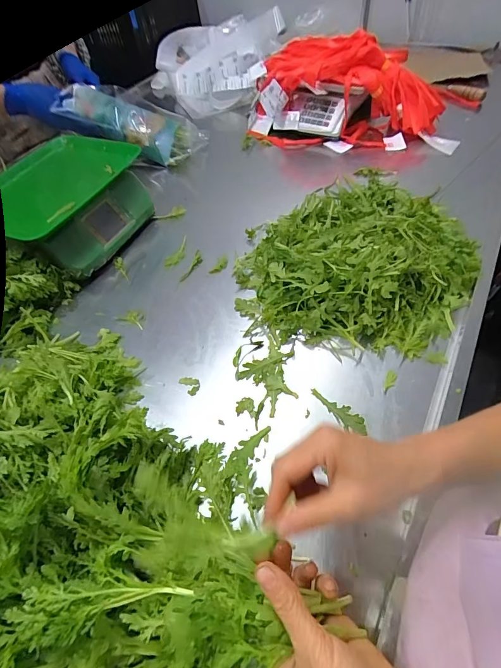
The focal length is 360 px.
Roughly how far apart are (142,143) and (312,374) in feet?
2.08

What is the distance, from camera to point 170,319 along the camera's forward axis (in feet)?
1.88

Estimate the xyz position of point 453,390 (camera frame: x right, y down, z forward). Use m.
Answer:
(0.243, 0.068, 0.436)

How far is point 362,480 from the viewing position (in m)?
0.26

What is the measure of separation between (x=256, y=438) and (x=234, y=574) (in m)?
0.18

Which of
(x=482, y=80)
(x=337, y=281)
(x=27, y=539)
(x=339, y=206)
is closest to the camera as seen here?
(x=27, y=539)

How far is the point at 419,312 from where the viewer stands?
0.52 m

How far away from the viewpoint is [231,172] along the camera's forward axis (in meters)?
0.85

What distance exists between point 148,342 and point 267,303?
18.7cm

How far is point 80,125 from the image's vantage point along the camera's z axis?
76.5cm

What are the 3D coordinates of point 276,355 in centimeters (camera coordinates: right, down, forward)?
(3.5, 3.0, 50.2)

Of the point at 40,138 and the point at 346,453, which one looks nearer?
the point at 346,453

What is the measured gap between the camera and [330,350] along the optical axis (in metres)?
0.53

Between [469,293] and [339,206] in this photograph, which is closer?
[469,293]

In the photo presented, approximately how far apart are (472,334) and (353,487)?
33.3 centimetres

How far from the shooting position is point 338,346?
53.1 cm

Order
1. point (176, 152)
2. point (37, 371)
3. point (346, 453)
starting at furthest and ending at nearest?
point (176, 152), point (37, 371), point (346, 453)

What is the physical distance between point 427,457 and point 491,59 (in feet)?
4.04

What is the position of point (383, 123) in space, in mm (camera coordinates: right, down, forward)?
(302, -481, 831)

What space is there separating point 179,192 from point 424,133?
1.822 ft

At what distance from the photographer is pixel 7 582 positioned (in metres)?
0.27

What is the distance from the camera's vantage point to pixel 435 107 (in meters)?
0.78

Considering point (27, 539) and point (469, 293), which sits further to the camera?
point (469, 293)
